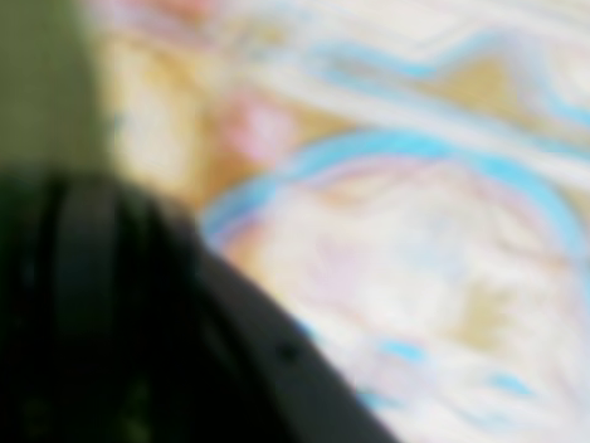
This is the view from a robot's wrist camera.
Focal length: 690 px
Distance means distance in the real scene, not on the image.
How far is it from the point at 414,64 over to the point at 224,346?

3 inches

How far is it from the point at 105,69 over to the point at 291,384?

3 inches

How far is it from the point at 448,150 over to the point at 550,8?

1 inch

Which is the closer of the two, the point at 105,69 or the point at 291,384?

the point at 291,384

